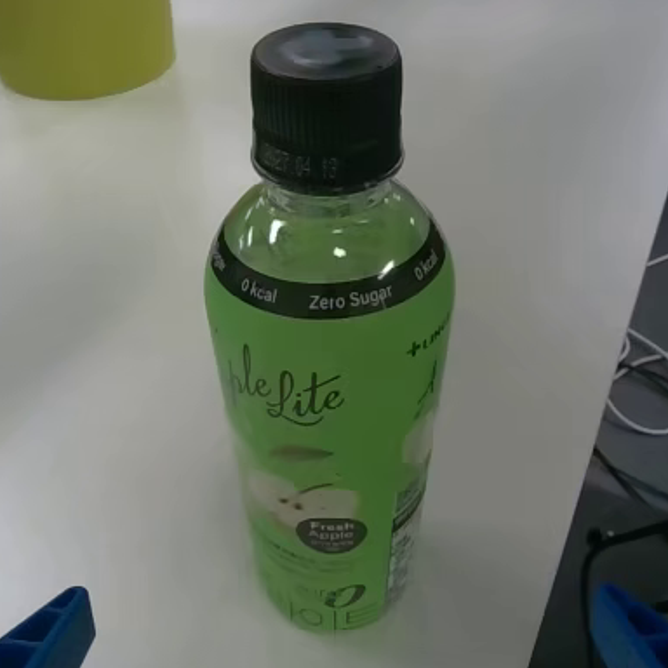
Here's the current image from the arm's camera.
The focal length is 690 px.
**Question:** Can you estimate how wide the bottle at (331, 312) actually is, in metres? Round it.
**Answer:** 0.06 m

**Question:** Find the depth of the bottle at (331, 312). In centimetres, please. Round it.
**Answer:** 15 cm

